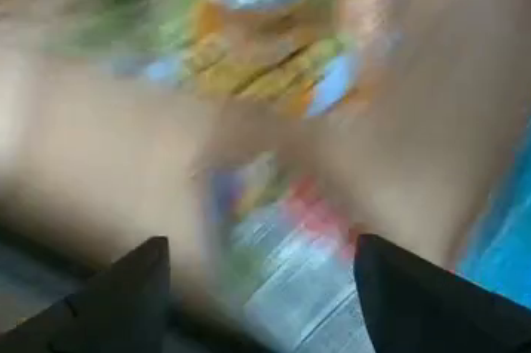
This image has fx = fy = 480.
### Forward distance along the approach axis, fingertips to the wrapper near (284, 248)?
23 mm

